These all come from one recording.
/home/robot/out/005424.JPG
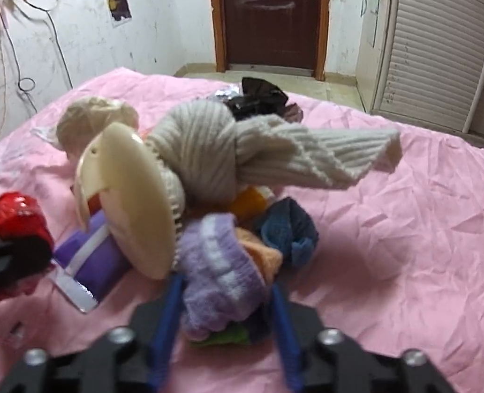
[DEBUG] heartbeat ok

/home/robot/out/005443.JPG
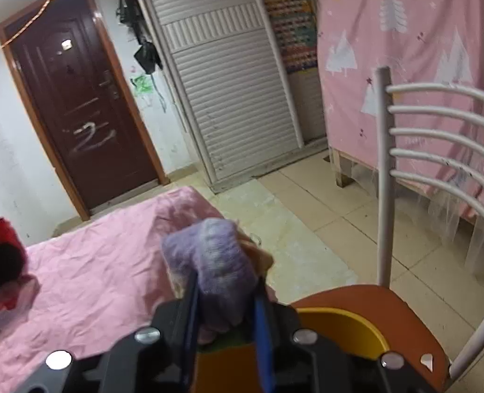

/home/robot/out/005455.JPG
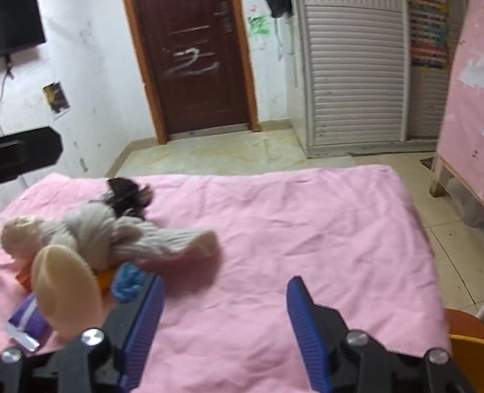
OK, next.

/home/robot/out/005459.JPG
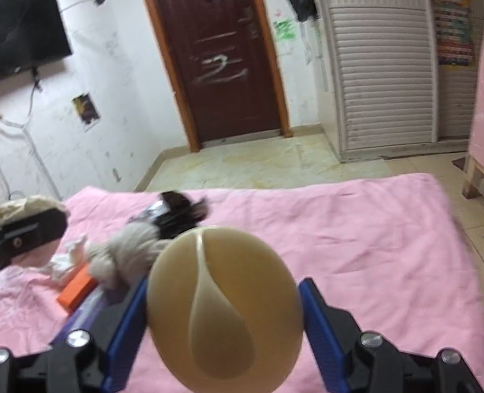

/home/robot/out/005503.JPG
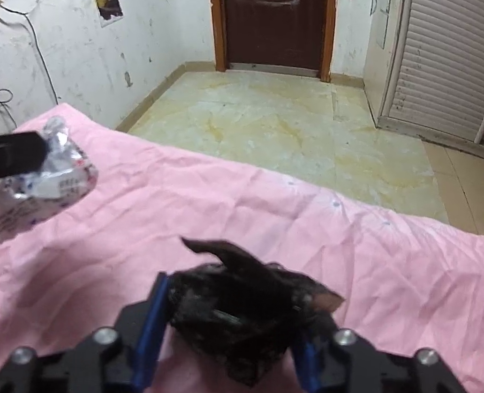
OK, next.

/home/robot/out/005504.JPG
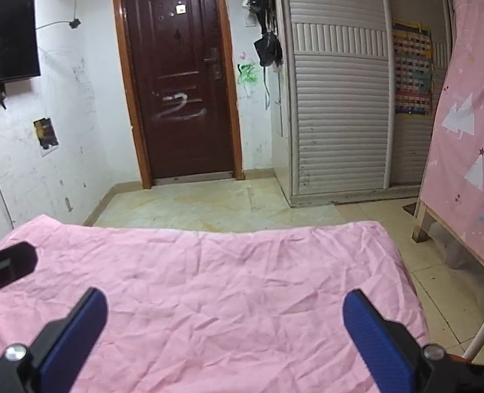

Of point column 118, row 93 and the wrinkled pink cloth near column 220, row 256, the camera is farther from point column 118, row 93.
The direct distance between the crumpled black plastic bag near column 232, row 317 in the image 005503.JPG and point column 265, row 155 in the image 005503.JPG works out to 136.3 cm.
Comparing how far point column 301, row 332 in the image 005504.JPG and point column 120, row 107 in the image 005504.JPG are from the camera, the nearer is point column 301, row 332 in the image 005504.JPG.
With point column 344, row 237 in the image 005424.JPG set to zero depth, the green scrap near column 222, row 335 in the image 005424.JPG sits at -4.9 cm.
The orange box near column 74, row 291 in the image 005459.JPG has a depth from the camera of 22.7 cm.
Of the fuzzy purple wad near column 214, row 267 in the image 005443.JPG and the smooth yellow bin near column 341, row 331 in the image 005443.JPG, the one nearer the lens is the fuzzy purple wad.
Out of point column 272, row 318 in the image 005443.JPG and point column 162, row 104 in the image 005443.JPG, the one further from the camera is point column 162, row 104 in the image 005443.JPG.
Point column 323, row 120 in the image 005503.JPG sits 165.4 cm from the camera.
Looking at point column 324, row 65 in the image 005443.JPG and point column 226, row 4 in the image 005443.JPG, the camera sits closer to point column 324, row 65 in the image 005443.JPG.
